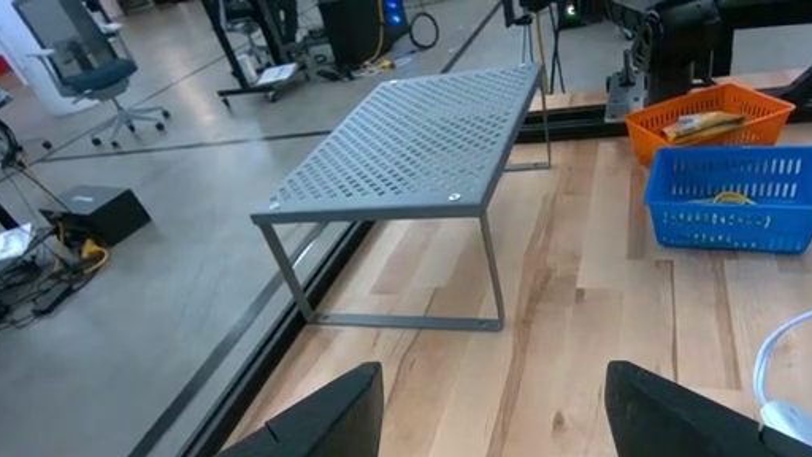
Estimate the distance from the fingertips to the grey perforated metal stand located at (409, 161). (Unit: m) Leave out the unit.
0.387

